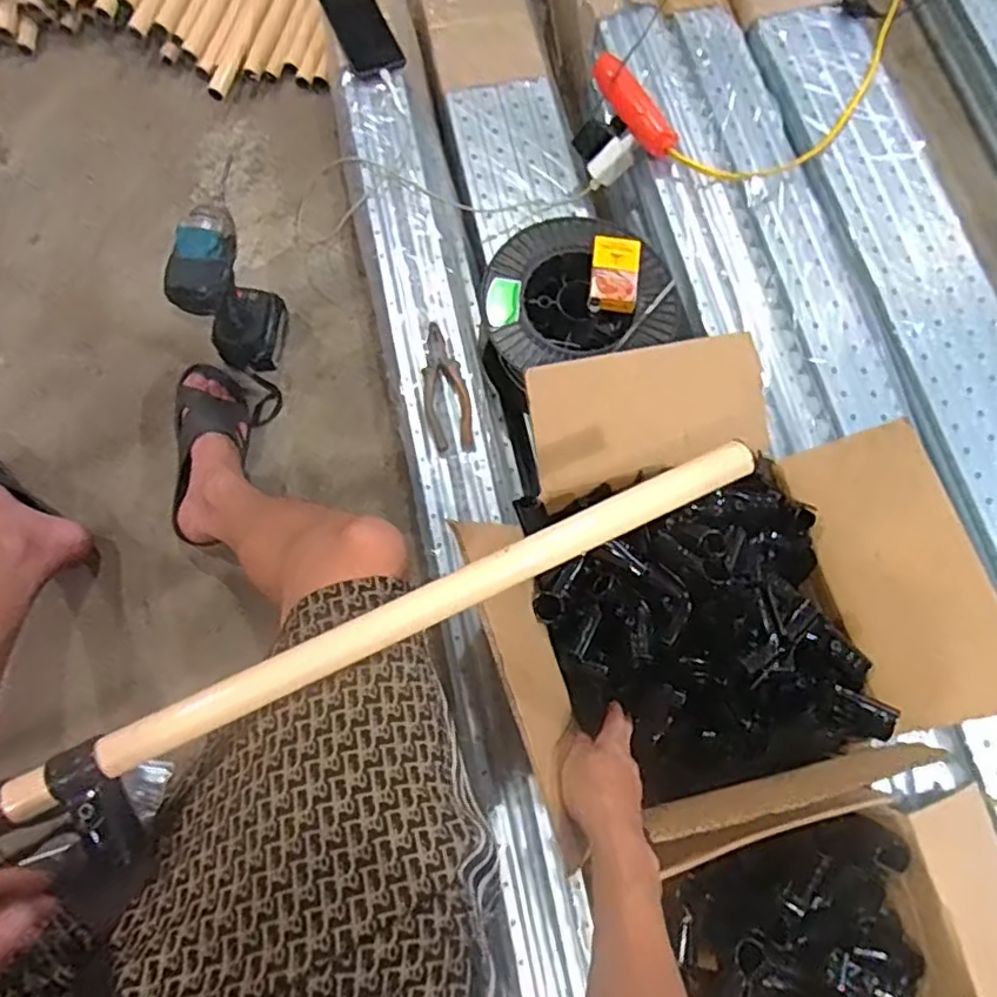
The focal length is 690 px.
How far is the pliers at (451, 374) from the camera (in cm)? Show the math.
Edge pixels: (429, 323), (447, 452)
True span across the line of sight ≈ 15.9 cm
Span in pixels = sqrt((447 - 429)^2 + (452 - 323)^2) = 130 px
Depth = focal length * true span / span in pixels = 690 * 15.9 / 130 = 84.4 cm
